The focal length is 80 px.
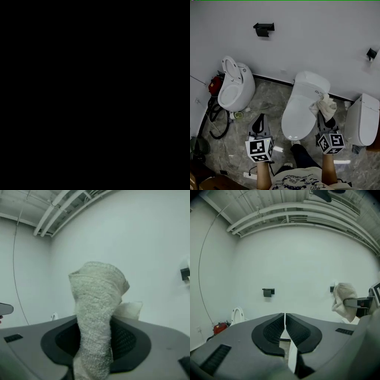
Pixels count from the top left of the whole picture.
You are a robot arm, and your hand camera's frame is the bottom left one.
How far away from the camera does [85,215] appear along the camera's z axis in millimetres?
1061

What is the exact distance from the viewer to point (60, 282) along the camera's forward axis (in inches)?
61.46

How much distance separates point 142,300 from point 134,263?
15.67 inches

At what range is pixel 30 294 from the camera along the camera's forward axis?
1370 millimetres

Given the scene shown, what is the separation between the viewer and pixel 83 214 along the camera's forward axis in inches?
43.05

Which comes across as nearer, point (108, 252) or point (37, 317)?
point (108, 252)

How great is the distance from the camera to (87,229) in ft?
3.47

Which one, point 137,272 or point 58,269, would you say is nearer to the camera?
point 137,272

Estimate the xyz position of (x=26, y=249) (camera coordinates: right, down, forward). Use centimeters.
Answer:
(-161.3, -79.0, 130.3)

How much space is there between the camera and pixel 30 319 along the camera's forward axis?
4.219 ft

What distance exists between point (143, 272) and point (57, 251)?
1766 mm

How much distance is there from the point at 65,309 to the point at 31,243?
1.80 metres

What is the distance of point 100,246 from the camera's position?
949 millimetres

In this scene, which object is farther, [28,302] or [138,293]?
[28,302]

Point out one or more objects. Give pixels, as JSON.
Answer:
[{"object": "cloth", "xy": [97, 316]}]

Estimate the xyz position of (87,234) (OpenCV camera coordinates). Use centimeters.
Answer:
(-12.8, -81.2, 106.2)

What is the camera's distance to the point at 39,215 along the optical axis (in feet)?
3.85

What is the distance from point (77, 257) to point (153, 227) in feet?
3.77
